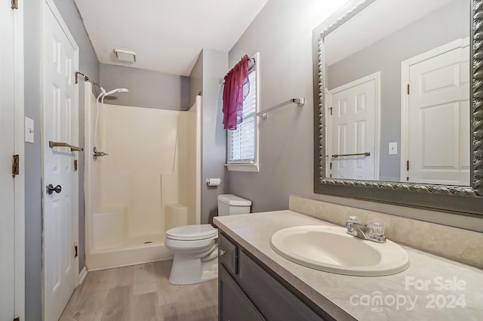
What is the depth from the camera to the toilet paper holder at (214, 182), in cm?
242.6
